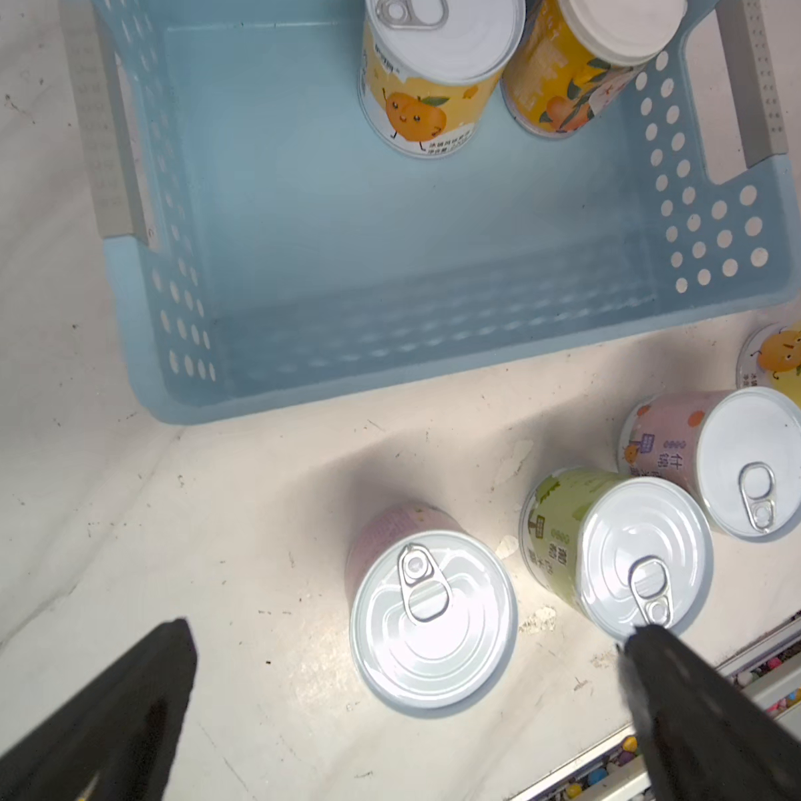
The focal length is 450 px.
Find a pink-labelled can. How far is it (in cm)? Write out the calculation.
Location: (730, 443)
Endpoints: (696, 499), (761, 388)
Apparent size = √((761 − 696)² + (499 − 388)²) = 129 px
Real size ≈ 6.6 cm
Distance = focal length × real size / apparent size = 450 × 6.6 / 129 = 23.0 cm
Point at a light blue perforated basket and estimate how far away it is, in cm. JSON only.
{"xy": [316, 265], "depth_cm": 25.0}
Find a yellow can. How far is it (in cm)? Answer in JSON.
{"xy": [588, 45], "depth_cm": 21.3}
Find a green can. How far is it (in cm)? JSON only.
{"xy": [615, 535], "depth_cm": 21.4}
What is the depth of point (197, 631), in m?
0.23
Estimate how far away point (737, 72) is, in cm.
22.0
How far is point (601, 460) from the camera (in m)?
0.28
